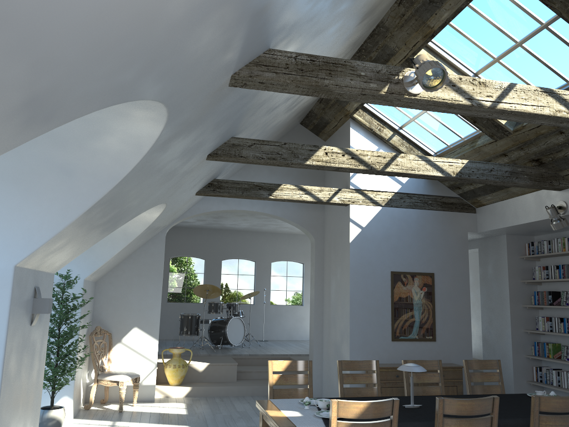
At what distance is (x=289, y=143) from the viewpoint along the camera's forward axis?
5.44 m

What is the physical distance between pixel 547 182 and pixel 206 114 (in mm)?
4595

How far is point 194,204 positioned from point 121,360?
8.90 feet

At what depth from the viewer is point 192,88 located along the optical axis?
296 cm

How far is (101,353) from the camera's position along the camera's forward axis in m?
7.37

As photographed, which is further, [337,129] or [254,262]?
[254,262]

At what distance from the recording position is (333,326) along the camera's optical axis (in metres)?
8.01

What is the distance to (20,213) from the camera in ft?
11.7

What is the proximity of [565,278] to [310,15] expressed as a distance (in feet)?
20.0

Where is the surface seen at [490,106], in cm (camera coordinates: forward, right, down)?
(375, 157, -81)

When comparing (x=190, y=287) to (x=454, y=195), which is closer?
(x=454, y=195)

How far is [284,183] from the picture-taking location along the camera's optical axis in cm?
876

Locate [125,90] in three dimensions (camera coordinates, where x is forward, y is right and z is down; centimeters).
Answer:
(231, -74, -57)

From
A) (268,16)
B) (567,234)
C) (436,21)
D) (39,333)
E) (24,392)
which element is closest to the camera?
(268,16)

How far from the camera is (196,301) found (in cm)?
1320

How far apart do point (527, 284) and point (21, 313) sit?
24.4ft

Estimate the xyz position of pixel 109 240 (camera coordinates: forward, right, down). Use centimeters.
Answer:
(666, -237, 36)

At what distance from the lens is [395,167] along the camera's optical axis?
5697 millimetres

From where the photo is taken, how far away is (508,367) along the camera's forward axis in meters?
7.93

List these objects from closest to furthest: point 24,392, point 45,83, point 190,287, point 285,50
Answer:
point 45,83 < point 285,50 < point 24,392 < point 190,287

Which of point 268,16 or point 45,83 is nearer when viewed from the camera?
point 45,83

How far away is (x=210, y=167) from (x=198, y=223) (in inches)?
259

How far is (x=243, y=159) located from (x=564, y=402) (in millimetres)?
3589
